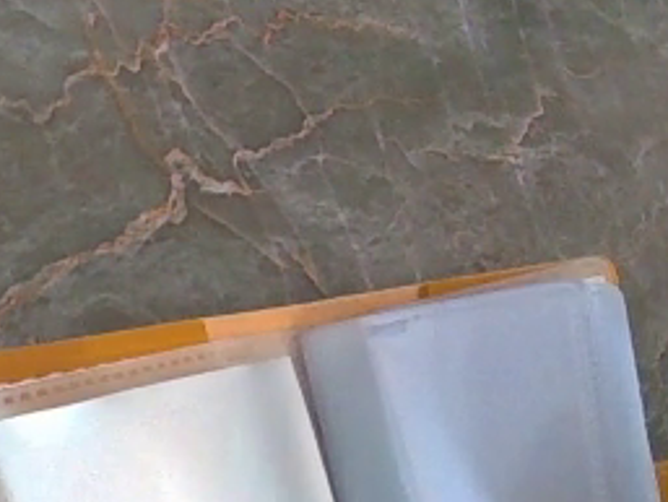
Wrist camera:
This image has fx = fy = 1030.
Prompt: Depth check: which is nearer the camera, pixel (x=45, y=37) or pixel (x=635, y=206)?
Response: Pixel (x=45, y=37).

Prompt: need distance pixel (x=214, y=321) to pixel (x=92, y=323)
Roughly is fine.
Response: 19 mm.

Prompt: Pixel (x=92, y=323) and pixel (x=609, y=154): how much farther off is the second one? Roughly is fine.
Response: 121 mm.

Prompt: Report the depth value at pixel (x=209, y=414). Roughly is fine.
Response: 106 mm.

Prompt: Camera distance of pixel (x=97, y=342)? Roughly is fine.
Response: 110 mm.

